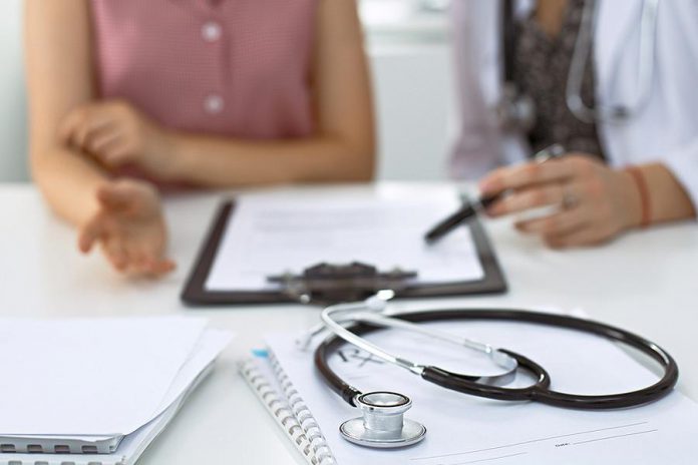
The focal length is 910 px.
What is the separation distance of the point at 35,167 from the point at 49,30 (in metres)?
0.20

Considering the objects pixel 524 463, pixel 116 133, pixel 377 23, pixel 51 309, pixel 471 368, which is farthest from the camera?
pixel 377 23

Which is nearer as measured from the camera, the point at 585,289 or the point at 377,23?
the point at 585,289

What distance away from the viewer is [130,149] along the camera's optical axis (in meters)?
1.16

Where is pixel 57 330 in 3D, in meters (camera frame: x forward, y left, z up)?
(0.66, 0.21, -0.07)

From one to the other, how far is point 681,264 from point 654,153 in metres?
0.45

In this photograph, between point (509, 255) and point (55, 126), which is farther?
point (55, 126)

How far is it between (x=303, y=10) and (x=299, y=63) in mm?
81

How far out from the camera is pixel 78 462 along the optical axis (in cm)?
50

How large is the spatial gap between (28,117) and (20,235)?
1257mm

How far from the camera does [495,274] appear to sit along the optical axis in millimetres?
854

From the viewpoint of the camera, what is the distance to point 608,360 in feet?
2.05

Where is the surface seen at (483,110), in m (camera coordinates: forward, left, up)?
(1.61, -0.24, 0.22)

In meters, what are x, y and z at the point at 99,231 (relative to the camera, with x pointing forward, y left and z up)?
(0.92, 0.25, 0.00)

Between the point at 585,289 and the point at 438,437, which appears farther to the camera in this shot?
the point at 585,289

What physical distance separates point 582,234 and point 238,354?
0.43 m

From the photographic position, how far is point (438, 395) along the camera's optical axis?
575mm

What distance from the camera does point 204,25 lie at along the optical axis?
1.30 meters

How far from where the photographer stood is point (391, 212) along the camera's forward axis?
1.05 metres

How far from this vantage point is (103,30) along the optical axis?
1.29 metres

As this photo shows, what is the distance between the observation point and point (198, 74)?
133 centimetres

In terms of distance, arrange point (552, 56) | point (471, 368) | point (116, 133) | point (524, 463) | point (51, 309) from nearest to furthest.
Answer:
1. point (524, 463)
2. point (471, 368)
3. point (51, 309)
4. point (116, 133)
5. point (552, 56)

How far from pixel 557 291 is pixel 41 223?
605 millimetres
